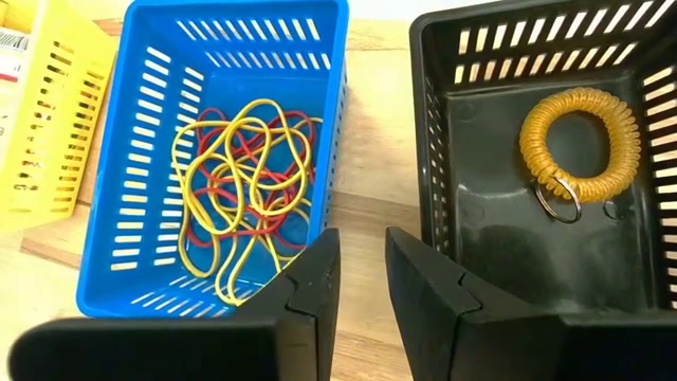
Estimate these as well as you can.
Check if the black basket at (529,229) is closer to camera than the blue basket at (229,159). Yes
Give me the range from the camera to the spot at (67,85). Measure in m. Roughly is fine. 0.21 m
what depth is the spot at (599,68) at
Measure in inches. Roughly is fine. 6 in
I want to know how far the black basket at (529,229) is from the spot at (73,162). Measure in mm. 277 mm
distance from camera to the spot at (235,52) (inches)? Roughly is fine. 8 in
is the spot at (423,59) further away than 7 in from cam No
